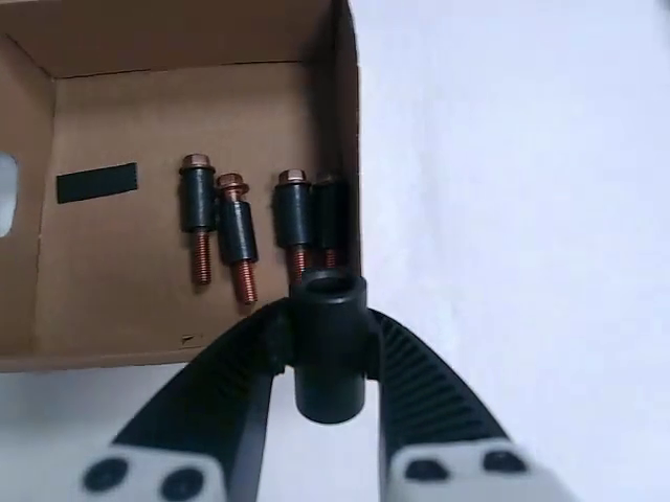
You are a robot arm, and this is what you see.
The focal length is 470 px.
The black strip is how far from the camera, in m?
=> 0.277 meters
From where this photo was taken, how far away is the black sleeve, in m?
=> 0.126 meters
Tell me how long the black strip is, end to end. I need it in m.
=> 0.047 meters
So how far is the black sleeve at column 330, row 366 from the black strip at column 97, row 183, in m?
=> 0.217 meters
